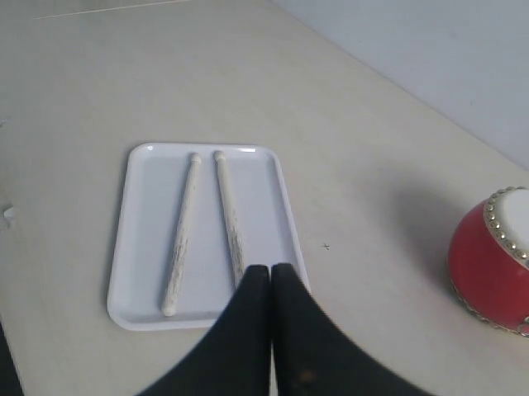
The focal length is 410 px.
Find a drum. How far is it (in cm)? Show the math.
Pixel: (495, 264)
Edges: (488, 198), (488, 322)
Size in the image = 322 - 198 = 124 px
Real size: about 12.4 cm
Distance from the camera = focal length * real size / size in the image = 410 * 12.4 / 124 = 41.0 cm
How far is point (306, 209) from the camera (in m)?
0.508
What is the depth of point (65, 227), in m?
0.438
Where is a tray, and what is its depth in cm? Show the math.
Pixel: (143, 239)
Edges: (116, 236), (297, 236)
Size in the image = 297 - 116 = 181 px
Real size: about 19.6 cm
Distance from the camera = focal length * real size / size in the image = 410 * 19.6 / 181 = 44.4 cm
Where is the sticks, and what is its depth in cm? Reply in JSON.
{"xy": [182, 233], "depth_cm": 45.0}
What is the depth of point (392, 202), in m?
0.539
